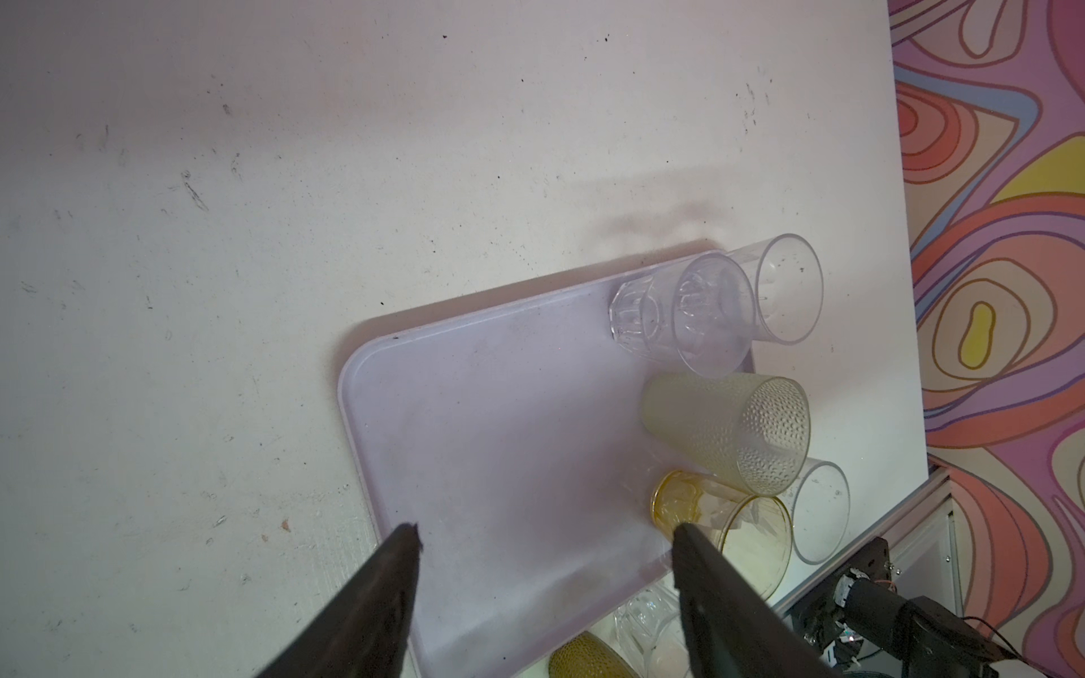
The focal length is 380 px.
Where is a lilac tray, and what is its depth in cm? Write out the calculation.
Position in the image: (503, 446)
Edges: (490, 308), (576, 633)
Span in the image = sqrt((576 - 490)**2 + (633 - 308)**2) = 336 px
Physical span ~ 27.1 cm
Distance from the camera = focal length * physical span / span in the image = 380 * 27.1 / 336 = 30.6 cm
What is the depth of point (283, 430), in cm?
24.2
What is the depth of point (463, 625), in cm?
29.2
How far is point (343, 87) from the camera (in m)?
0.25
